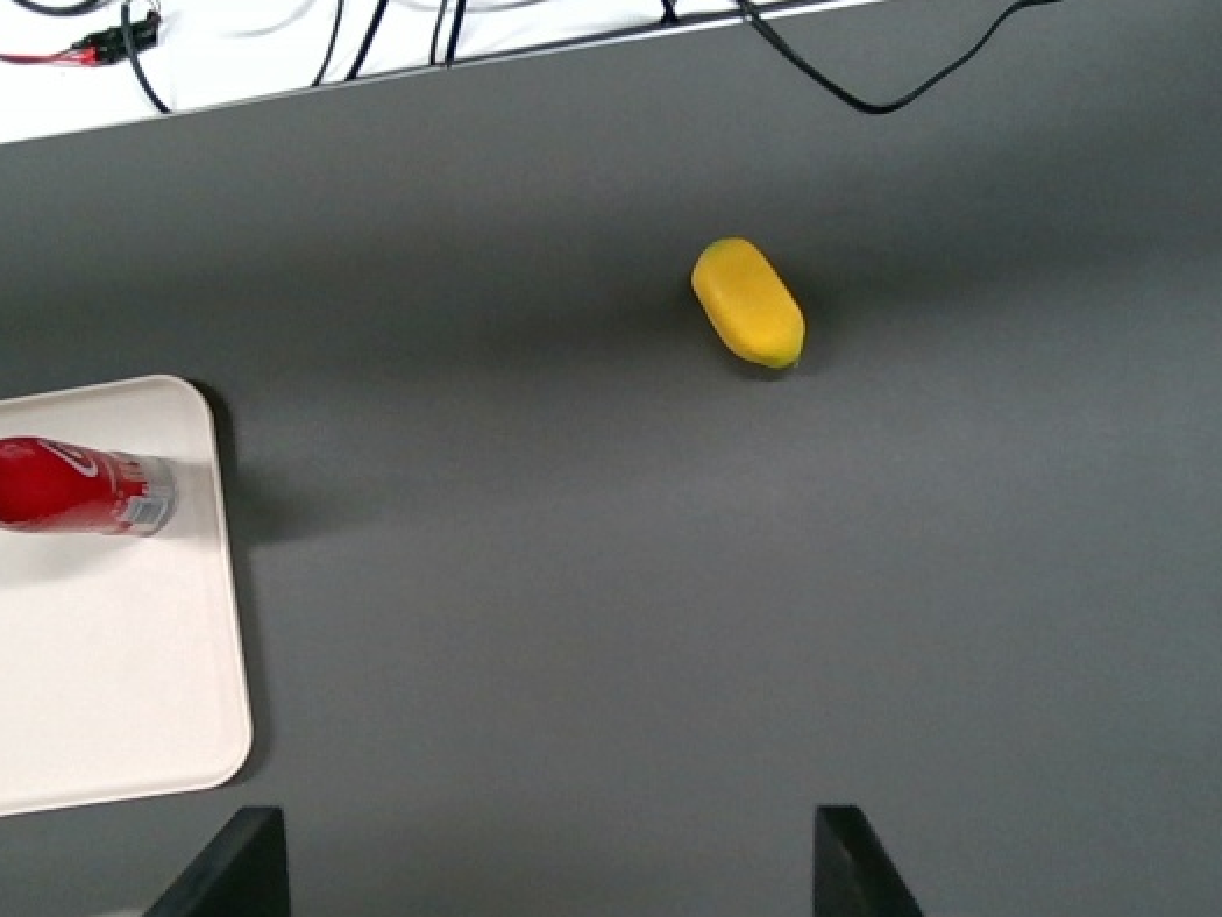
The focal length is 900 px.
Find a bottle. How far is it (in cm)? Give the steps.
Position in the image: (31, 485)
Opposite edges: (19, 528), (32, 438)
Span in pixels = sqrt((32 - 19)**2 + (528 - 438)**2) = 91 px
Real span ~ 4.7 cm
Depth = focal length * real span / span in pixels = 900 * 4.7 / 91 = 46.5 cm
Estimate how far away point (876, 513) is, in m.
0.561
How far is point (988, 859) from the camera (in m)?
0.550
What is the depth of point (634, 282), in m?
0.574
